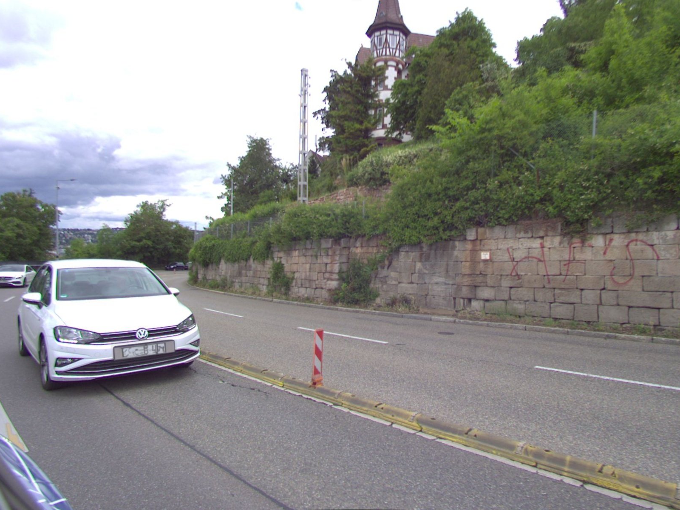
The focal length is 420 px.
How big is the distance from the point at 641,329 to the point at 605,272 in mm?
1244

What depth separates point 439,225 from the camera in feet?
37.7

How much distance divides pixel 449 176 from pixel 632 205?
4382 mm

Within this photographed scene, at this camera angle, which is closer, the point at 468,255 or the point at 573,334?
the point at 573,334

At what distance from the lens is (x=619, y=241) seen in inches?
329

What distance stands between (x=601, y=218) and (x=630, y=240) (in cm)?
68

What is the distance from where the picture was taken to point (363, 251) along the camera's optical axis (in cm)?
1438

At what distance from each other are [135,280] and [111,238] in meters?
70.1

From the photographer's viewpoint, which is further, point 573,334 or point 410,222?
point 410,222

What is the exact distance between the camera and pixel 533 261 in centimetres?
956

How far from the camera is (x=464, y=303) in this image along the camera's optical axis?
10.9m

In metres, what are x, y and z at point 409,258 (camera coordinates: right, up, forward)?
(2.02, -0.11, 12.27)

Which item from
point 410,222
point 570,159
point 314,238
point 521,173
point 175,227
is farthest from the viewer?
point 175,227

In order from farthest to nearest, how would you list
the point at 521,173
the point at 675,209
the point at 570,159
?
the point at 521,173
the point at 570,159
the point at 675,209

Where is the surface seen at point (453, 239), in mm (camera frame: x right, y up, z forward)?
(3020, 392, 11117)

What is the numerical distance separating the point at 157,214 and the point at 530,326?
249ft

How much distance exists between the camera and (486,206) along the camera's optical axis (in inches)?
411

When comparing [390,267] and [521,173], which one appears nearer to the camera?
[521,173]

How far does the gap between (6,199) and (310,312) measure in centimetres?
4905

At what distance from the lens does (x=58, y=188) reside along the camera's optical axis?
49526 mm

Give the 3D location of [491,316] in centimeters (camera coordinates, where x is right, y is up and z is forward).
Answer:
(372, -146, 1020)

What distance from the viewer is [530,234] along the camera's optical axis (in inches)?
379

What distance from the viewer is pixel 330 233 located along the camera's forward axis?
14946 mm
